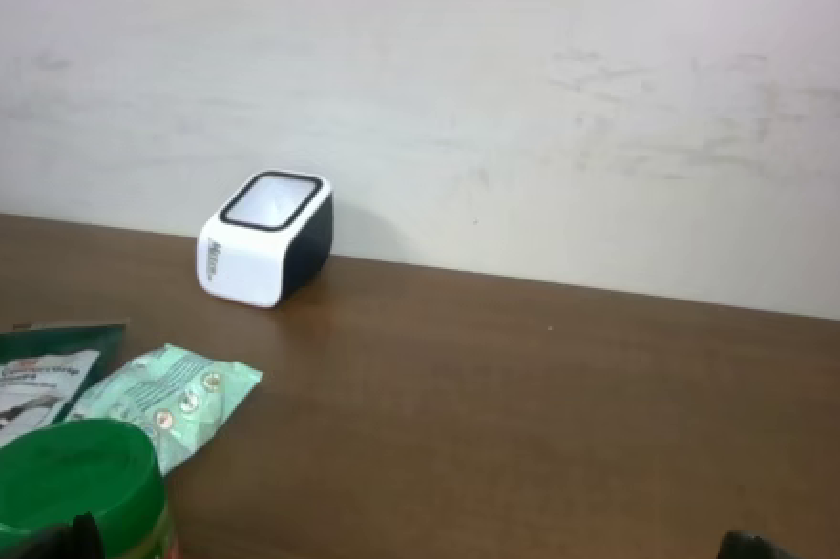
- If you measured from the camera, would the packet at (x=174, y=393) or the white barcode scanner be closer?
A: the packet B: the white barcode scanner
- A
- need width of the white barcode scanner
A: 36 mm B: 19 mm C: 66 mm D: 122 mm
- D
